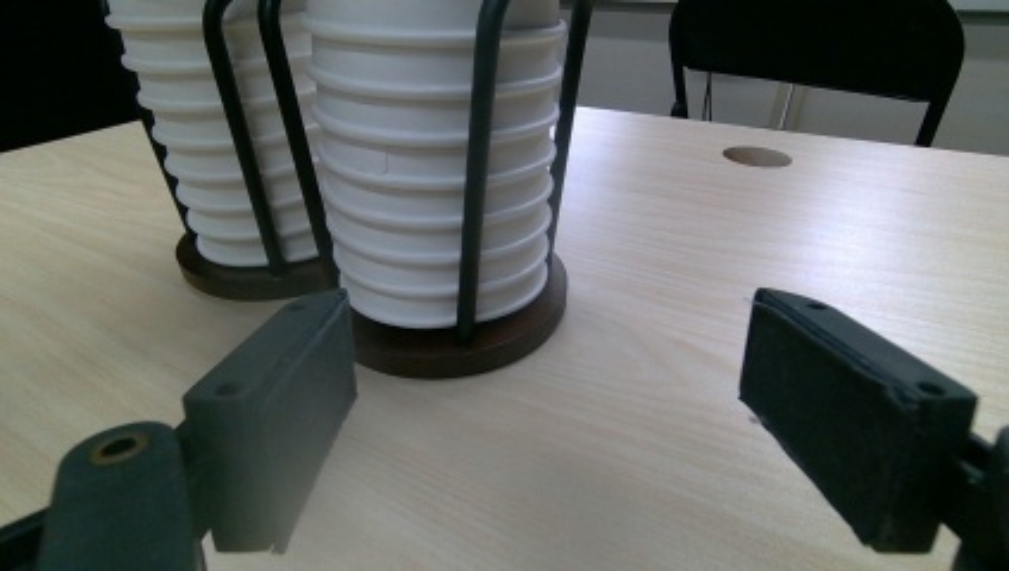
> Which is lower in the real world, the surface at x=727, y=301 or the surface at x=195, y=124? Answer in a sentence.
Of the surface at x=727, y=301 and the surface at x=195, y=124, the surface at x=727, y=301 is lower.
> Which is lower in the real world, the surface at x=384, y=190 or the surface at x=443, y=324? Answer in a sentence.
Of the surface at x=384, y=190 and the surface at x=443, y=324, the surface at x=443, y=324 is lower.
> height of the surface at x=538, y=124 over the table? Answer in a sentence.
Relative to the table, the height of the surface at x=538, y=124 is 85 mm.
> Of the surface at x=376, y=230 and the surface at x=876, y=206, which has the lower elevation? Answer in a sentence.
The one that's lower is the surface at x=876, y=206.
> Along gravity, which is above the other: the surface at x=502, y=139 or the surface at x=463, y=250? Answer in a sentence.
Of the surface at x=502, y=139 and the surface at x=463, y=250, the surface at x=502, y=139 is higher.
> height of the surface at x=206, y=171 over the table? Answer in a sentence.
Measured up from the table, the surface at x=206, y=171 is at 59 mm.
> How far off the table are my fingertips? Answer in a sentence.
The tool tip's height over the table is 66 mm.
